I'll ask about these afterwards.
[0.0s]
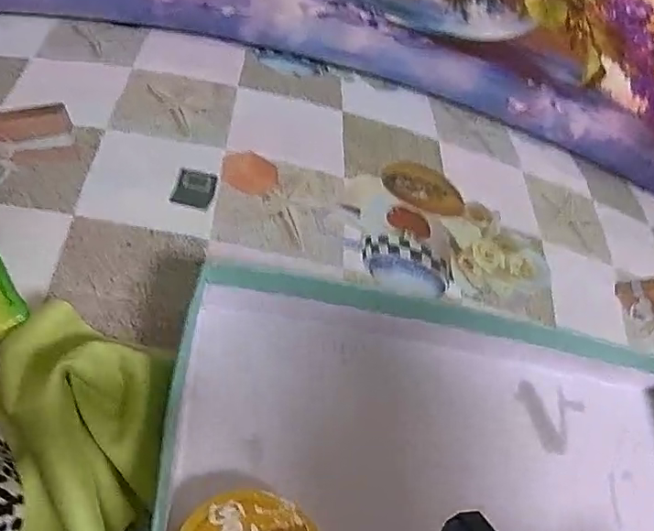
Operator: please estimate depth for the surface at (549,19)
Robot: 0.365 meters
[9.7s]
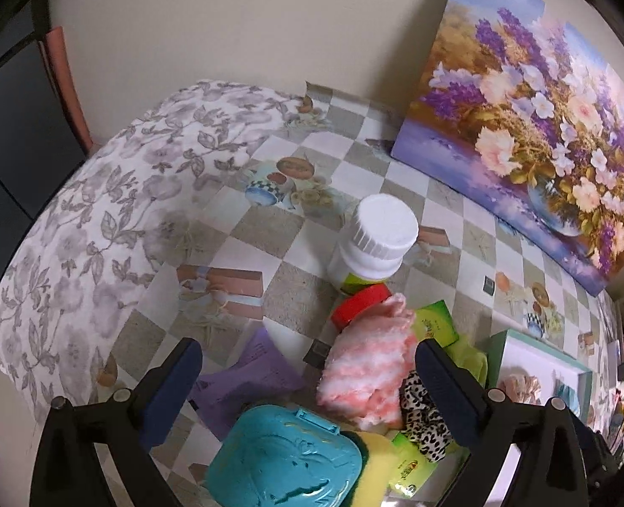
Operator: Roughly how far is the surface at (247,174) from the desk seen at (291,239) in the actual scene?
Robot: 0.117 meters
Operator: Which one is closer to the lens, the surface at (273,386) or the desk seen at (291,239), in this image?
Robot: the surface at (273,386)
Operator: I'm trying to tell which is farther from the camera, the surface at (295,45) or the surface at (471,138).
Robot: the surface at (295,45)
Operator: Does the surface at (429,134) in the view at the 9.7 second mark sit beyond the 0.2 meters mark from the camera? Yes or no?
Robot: yes
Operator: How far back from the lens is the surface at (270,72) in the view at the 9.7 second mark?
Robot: 0.440 meters
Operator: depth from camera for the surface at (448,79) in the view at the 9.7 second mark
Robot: 0.267 meters
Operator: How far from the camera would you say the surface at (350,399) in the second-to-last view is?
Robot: 0.235 meters
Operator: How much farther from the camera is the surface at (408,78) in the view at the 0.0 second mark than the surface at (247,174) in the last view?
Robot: 0.066 meters
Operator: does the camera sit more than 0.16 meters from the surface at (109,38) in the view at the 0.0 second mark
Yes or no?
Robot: yes
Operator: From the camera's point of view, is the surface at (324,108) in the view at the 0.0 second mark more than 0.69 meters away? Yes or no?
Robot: no
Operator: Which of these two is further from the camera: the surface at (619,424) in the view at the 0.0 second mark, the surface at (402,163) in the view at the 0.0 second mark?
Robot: the surface at (402,163) in the view at the 0.0 second mark
